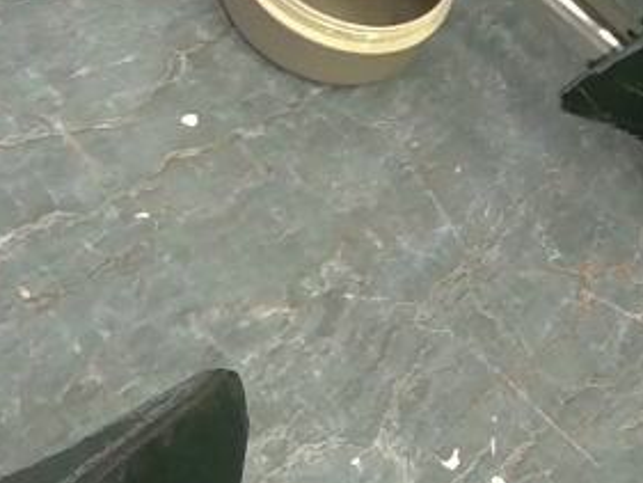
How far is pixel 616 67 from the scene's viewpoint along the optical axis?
43.4 centimetres

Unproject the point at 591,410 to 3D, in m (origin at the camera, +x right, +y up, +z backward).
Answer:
(0.137, -0.086, -0.487)

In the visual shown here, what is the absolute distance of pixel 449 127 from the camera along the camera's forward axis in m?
0.533

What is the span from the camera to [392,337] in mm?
476

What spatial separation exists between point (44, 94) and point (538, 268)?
0.818 ft

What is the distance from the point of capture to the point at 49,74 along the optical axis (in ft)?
1.592

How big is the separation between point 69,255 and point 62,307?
24mm

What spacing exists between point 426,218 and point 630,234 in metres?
0.122

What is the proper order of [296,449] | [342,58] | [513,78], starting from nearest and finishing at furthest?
[296,449] → [342,58] → [513,78]

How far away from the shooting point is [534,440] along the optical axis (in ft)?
1.550

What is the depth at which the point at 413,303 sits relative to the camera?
19.13 inches

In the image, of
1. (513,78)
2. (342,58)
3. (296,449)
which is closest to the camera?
(296,449)

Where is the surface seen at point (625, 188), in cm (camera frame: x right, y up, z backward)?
(17.4, 3.1, -54.9)

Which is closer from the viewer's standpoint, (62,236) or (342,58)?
(62,236)

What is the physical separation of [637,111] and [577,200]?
106 millimetres

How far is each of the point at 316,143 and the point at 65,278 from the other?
0.136 m

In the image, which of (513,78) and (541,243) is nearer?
(541,243)

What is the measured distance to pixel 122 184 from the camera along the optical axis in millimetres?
474

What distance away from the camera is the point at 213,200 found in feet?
1.580

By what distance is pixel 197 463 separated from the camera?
0.133 m

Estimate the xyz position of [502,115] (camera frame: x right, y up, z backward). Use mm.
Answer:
(101, 70, -546)

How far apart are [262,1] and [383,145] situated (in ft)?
0.304

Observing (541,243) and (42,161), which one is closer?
(42,161)
